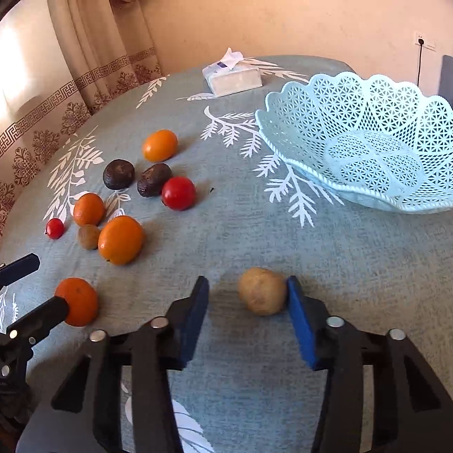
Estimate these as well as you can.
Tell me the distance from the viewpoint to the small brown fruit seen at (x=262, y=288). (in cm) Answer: 10.8 centimetres
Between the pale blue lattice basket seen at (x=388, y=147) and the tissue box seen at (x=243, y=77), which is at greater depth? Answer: The tissue box
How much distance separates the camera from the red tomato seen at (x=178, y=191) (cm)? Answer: 16.9 centimetres
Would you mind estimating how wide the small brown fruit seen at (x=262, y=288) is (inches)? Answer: 1.0 inches
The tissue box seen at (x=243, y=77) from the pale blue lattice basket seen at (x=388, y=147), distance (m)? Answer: 0.275 metres
